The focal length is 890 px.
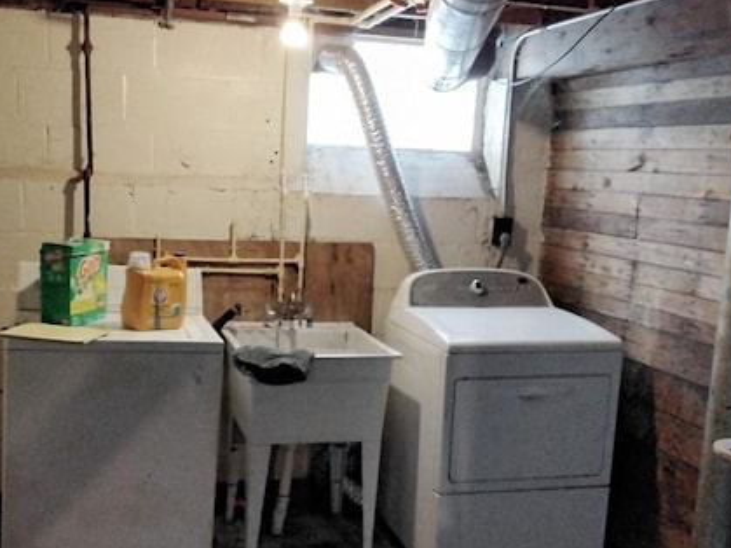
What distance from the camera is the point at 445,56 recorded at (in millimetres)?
2983

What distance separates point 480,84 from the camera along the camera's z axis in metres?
3.83

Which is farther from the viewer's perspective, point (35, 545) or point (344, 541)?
point (344, 541)

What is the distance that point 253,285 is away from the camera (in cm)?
348

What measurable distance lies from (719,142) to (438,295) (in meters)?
1.06

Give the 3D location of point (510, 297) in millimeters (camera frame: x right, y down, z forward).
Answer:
(542, 91, 3378)

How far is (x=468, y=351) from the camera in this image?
9.09 feet

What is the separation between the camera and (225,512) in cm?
327

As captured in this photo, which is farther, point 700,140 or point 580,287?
point 580,287

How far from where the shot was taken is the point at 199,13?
335 cm

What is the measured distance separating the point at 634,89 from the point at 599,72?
0.20 meters

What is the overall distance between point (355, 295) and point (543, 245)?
2.70ft

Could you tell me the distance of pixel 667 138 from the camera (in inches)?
117

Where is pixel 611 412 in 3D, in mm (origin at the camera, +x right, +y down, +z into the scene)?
(793, 450, 2901)

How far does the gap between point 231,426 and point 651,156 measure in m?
1.80

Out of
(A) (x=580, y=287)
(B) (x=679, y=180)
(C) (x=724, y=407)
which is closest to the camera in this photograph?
(C) (x=724, y=407)

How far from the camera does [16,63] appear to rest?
320 cm

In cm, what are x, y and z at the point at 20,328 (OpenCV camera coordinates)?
(-98, 16, 246)

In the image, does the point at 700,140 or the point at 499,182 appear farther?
the point at 499,182

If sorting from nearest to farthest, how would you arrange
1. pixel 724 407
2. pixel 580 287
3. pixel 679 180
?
1. pixel 724 407
2. pixel 679 180
3. pixel 580 287

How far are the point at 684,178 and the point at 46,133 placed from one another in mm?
2224

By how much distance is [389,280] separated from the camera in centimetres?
363

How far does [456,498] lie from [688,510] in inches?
28.5
